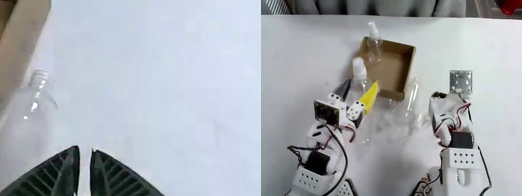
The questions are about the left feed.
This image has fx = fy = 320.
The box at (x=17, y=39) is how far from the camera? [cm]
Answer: About 22.2 cm.
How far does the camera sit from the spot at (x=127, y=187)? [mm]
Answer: About 108 mm.
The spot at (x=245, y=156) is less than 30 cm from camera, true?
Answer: Yep.
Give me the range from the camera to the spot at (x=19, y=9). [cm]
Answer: About 21.8 cm.
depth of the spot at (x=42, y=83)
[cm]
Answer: About 24.6 cm.
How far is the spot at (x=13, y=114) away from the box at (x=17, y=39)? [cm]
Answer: About 5.4 cm.
